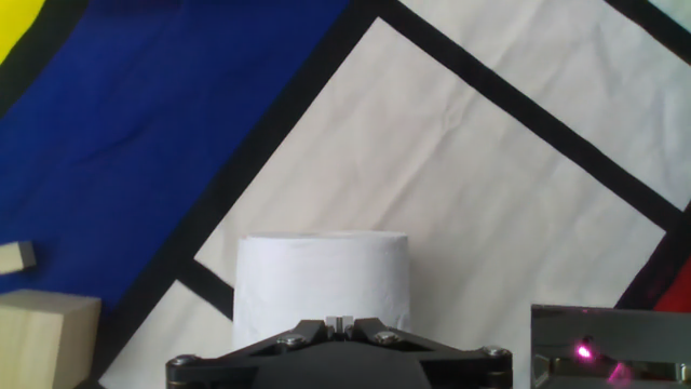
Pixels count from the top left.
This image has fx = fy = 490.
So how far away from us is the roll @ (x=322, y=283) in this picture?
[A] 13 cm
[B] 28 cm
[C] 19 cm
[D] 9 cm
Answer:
B
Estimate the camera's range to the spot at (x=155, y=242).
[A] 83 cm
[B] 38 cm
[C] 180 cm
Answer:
B
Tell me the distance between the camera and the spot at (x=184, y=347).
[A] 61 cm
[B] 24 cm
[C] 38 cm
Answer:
C
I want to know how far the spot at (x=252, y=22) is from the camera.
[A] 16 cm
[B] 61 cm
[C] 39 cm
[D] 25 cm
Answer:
C
